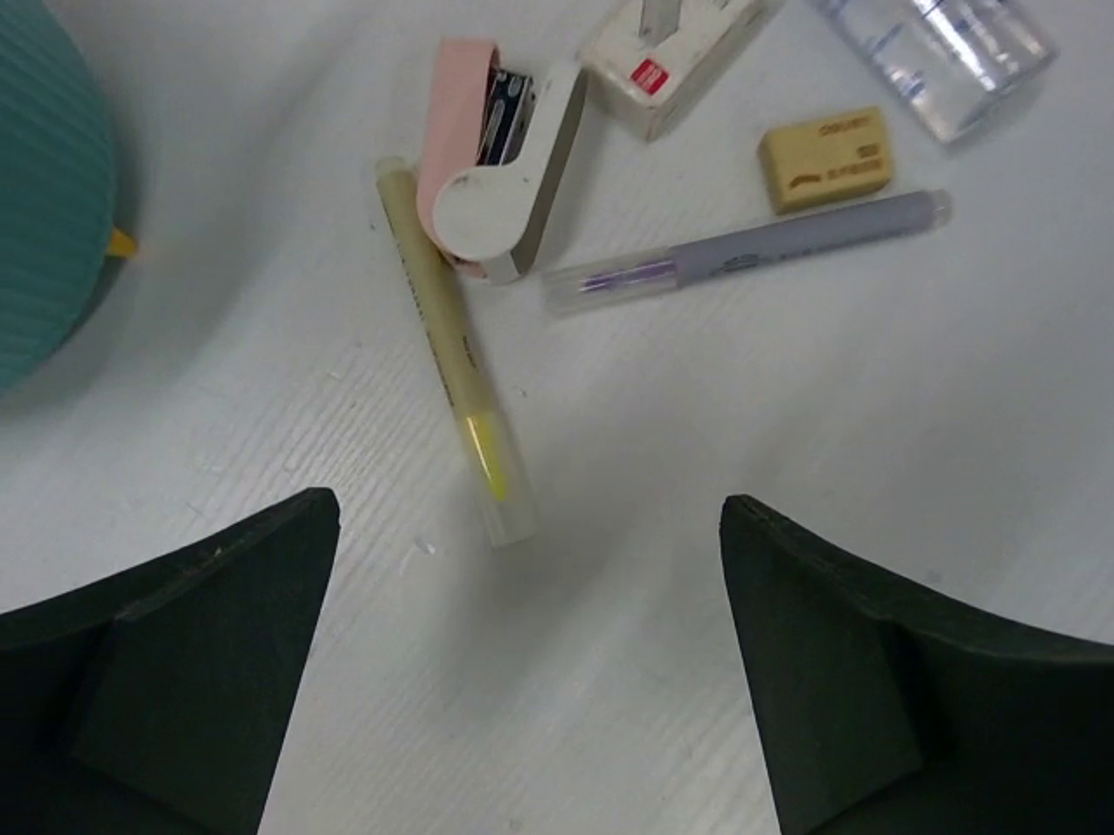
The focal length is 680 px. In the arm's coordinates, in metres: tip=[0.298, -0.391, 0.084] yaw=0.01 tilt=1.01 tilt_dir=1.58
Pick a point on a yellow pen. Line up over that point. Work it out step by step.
Yellow pen: pixel (496, 468)
Where the gripper would land: (532, 508)
Error right in the picture ≈ -0.011 m
Error up in the picture ≈ 0.012 m
Picture right, in the arm's axes = (cos(yaw), sin(yaw)) = (cos(0.01), sin(0.01)) = (1.000, 0.010)
Picture up, in the arm's axes = (-sin(yaw), cos(yaw)) = (-0.010, 1.000)
Move = error right · picture right + error up · picture up = -0.011 · (1.000, 0.010) + 0.012 · (-0.010, 1.000) = (-0.011, 0.012) m
Target = tip + move = (0.298, -0.391) + (-0.011, 0.012) = (0.287, -0.379) m
Distance to move = √((-0.011)² + 0.012²) = 0.016 m
Lined up before moving (within 0.02 m)? 0.016 < 0.02, so yes
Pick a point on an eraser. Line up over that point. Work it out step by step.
Eraser: pixel (825, 160)
Where the gripper would land: (532, 508)
Error right in the picture ≈ 0.083 m
Error up in the picture ≈ 0.097 m
Picture right, in the arm's axes = (cos(yaw), sin(yaw)) = (cos(0.01), sin(0.01)) = (1.000, 0.010)
Picture up, in the arm's axes = (-sin(yaw), cos(yaw)) = (-0.010, 1.000)
Move = error right · picture right + error up · picture up = 0.083 · (1.000, 0.010) + 0.097 · (-0.010, 1.000) = (0.082, 0.098) m
Target = tip + move = (0.298, -0.391) + (0.082, 0.098) = (0.380, -0.293) m
Distance to move = √(0.082² + 0.098²) = 0.128 m
Lined up before moving (within 0.02 m)? 0.128 ≥ 0.02, so no
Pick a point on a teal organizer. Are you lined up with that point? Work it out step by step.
Teal organizer: pixel (56, 134)
Where the gripper would land: (532, 508)
Error right in the picture ≈ -0.118 m
Error up in the picture ≈ 0.092 m
Picture right, in the arm's axes = (cos(yaw), sin(yaw)) = (cos(0.01), sin(0.01)) = (1.000, 0.010)
Picture up, in the arm's axes = (-sin(yaw), cos(yaw)) = (-0.010, 1.000)
Move = error right · picture right + error up · picture up = -0.118 · (1.000, 0.010) + 0.092 · (-0.010, 1.000) = (-0.119, 0.091) m
Target = tip + move = (0.298, -0.391) + (-0.119, 0.091) = (0.179, -0.300) m
Distance to move = √((-0.119)² + 0.091²) = 0.150 m
Lined up (within 0.02 m)? 0.150 ≥ 0.02, so no
